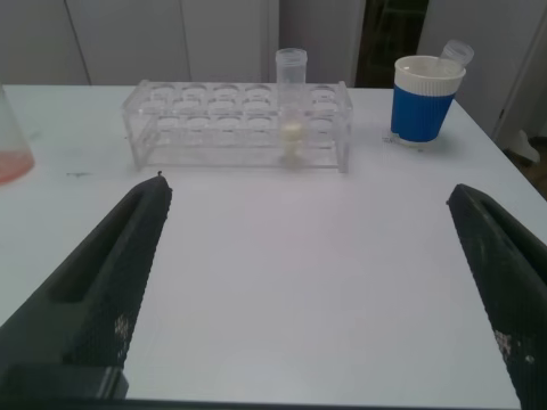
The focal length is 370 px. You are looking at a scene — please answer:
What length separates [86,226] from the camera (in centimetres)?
34.7

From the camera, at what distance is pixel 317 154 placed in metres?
0.43

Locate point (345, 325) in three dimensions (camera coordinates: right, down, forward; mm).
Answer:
(52, 86, 263)

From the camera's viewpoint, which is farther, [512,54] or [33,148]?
[512,54]

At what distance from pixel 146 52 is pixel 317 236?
124.9 centimetres

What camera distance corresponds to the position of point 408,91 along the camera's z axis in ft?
1.36

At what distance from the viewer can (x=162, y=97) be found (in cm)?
41.9

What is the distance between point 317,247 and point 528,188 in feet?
0.82

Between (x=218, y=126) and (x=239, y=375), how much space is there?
246mm

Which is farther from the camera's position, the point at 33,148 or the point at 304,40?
the point at 304,40

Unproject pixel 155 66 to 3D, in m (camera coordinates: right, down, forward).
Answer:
(-0.430, -0.506, 1.359)

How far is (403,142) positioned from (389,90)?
6.62 inches

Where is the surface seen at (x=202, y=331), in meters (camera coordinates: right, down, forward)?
(-0.050, 0.090, 0.261)

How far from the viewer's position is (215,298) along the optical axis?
0.28 metres

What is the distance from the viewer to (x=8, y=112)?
38.2 cm

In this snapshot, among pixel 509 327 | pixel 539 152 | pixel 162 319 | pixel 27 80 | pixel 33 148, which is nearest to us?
pixel 509 327

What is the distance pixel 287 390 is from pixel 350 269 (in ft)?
0.37

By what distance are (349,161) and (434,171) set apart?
0.10m

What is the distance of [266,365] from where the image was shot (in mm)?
242

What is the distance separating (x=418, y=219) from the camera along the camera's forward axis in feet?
1.15

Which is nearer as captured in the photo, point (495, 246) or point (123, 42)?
point (495, 246)

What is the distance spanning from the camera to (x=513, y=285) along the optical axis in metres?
0.09

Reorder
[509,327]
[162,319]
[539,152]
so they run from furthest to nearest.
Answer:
1. [539,152]
2. [162,319]
3. [509,327]
